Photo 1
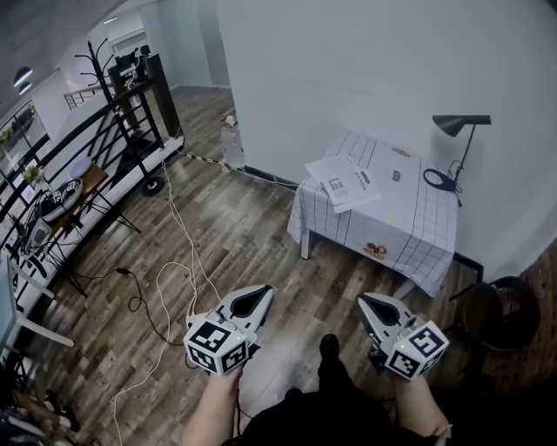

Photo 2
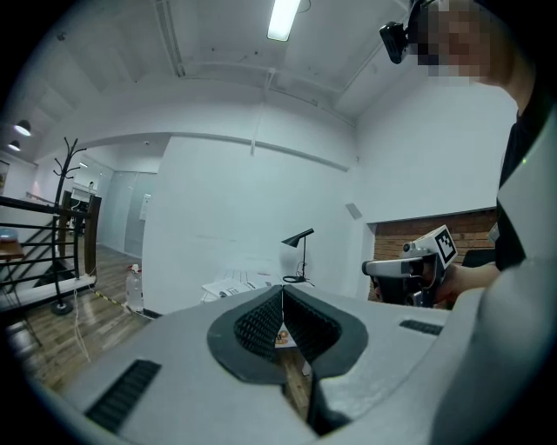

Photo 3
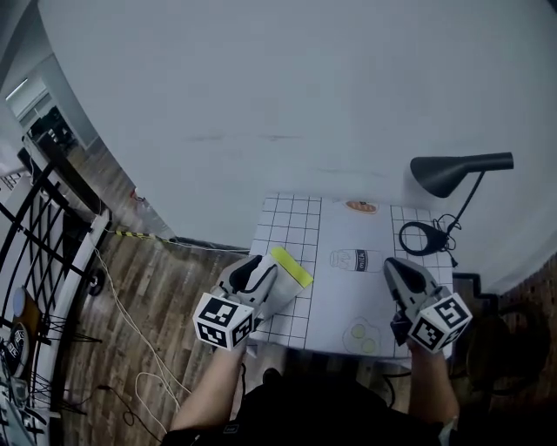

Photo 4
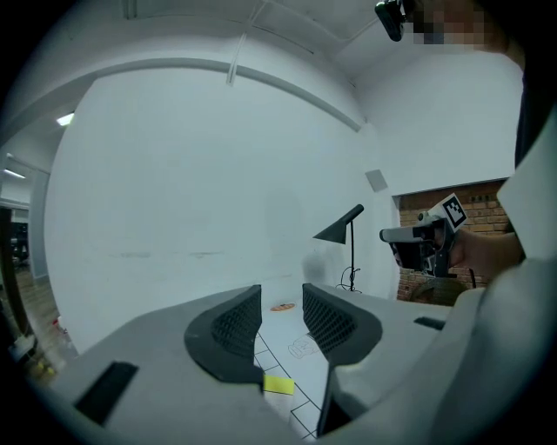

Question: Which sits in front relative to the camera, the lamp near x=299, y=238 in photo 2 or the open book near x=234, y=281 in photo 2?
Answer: The open book.

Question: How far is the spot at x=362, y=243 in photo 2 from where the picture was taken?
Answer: 4.6 feet.

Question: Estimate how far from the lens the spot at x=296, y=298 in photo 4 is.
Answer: 2.2 feet.

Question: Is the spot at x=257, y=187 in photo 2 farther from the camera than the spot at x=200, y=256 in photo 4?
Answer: Yep.

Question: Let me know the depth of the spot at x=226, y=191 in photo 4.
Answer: 1.8 feet.

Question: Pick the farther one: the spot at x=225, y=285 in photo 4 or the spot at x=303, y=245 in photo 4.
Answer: The spot at x=303, y=245 in photo 4.

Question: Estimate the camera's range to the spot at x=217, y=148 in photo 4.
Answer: 1.7 feet.

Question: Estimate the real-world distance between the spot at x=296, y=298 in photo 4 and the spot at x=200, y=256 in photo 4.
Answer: 1.8 feet.

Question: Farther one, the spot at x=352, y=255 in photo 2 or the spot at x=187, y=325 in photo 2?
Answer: The spot at x=352, y=255 in photo 2.

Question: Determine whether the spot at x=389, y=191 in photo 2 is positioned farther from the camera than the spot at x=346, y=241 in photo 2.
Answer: Nope.

